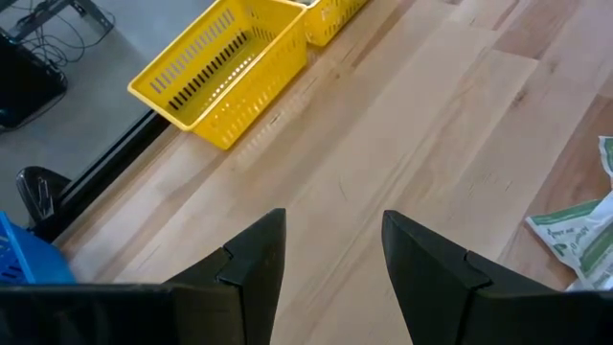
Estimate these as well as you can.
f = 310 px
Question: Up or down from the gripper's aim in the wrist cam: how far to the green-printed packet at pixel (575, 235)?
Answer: 3.8 cm down.

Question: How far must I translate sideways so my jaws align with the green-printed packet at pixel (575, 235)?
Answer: 14.5 cm right.

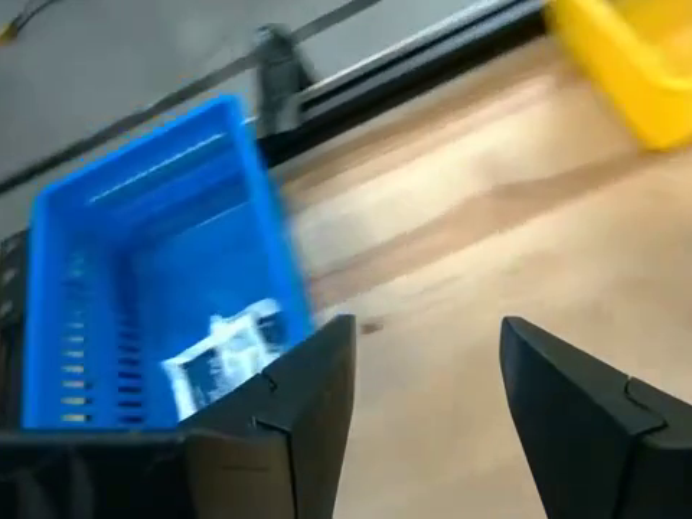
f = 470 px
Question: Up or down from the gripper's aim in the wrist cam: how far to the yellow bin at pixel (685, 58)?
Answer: 7.2 cm up.

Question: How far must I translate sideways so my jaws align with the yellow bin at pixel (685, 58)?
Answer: 13.0 cm right.

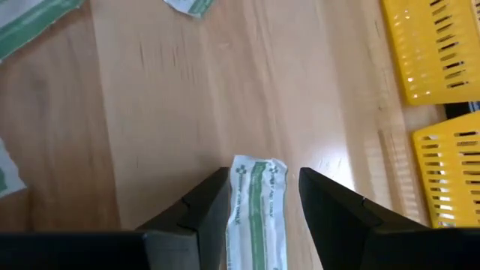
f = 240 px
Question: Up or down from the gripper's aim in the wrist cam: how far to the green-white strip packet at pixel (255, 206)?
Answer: 1.0 cm down.

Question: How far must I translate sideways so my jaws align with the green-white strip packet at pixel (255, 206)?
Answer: 0.6 cm left.

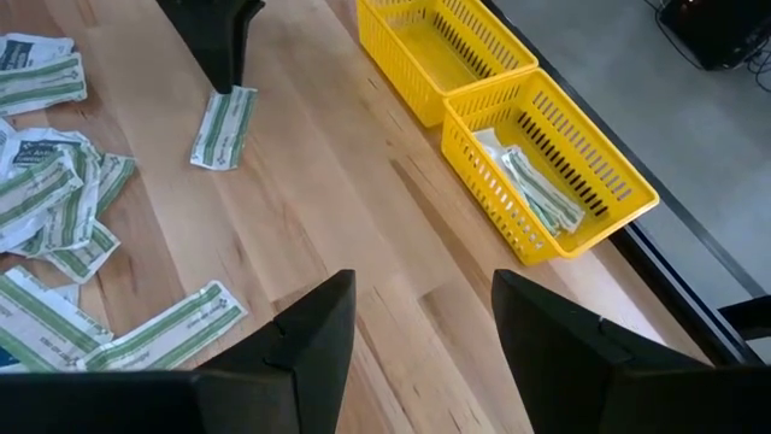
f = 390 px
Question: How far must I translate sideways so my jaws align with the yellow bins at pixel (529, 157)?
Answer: 11.5 cm right.

